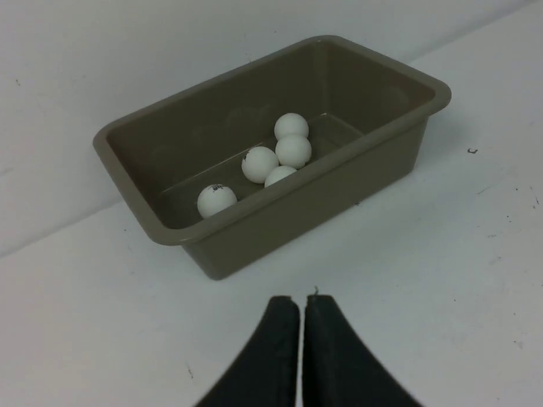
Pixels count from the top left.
Quick check: width of the ball at x=260, y=162? No need to be exact. Write numbers in words.
Answer: Three centimetres.
Report the depth value at the ball at x=260, y=162. No need to be exact. Write numbers in words.
Answer: Fifty-five centimetres.
